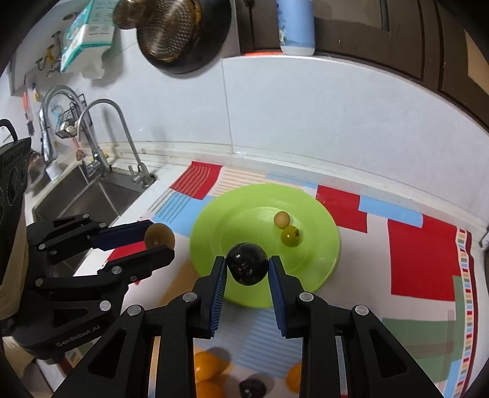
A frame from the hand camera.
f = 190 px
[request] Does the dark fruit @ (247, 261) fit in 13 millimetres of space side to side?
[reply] No.
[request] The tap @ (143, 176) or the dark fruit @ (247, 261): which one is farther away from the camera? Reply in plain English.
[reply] Measured from the camera, the farther of the tap @ (143, 176) and the dark fruit @ (247, 261) is the tap.
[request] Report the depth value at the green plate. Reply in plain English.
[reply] The camera sees the green plate at a depth of 310 millimetres.
